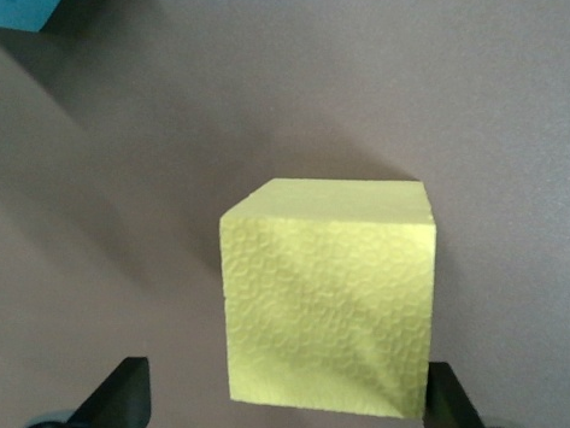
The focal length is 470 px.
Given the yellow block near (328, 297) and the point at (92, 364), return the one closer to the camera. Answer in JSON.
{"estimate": "yellow block near (328, 297)"}
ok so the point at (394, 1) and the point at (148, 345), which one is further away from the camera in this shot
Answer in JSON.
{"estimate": "point at (148, 345)"}
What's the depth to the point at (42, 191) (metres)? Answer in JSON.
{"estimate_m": 0.217}
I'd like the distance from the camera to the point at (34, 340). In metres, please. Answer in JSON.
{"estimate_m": 0.240}
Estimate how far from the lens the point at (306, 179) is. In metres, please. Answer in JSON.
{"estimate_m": 0.187}
